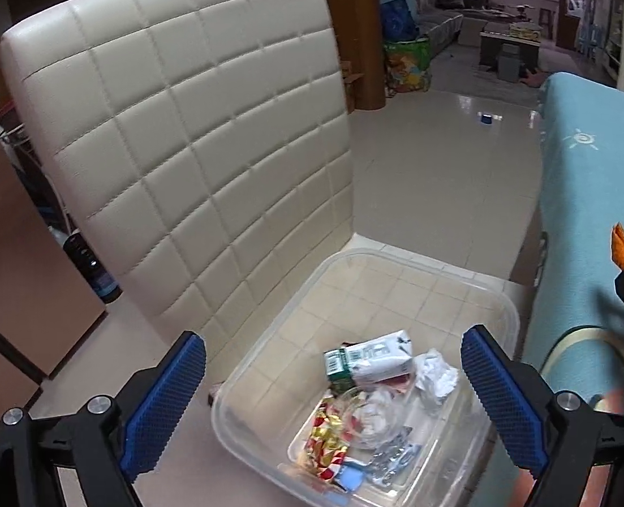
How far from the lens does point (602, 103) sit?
329 millimetres

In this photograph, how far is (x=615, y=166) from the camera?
0.737 ft

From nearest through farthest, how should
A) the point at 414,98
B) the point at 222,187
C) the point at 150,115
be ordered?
1. the point at 150,115
2. the point at 222,187
3. the point at 414,98

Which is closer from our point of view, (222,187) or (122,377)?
(222,187)

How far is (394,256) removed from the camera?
38.5 cm

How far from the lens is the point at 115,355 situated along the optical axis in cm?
107.1

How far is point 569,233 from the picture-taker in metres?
0.195

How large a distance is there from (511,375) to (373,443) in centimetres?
33.7

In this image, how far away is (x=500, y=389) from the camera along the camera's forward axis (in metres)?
0.078

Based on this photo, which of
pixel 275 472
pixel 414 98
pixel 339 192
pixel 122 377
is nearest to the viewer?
pixel 275 472

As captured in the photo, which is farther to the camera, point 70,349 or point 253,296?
point 70,349

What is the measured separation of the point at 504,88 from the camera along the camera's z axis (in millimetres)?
2294

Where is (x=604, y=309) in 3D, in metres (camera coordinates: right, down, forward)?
(0.160, 0.034, 0.140)

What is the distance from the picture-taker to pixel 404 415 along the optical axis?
382mm

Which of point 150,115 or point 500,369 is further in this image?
point 150,115

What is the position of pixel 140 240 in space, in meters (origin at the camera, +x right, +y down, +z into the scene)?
(-0.159, -0.010, 0.294)

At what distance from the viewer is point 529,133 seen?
1.748 metres

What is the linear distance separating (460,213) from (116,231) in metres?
1.326

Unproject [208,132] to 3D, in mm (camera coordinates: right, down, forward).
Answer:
(-107, -122, 330)

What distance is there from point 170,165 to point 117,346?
1069mm

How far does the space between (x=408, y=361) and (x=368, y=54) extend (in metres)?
2.058

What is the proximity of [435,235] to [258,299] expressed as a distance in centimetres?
96.9

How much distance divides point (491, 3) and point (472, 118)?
4.007 meters
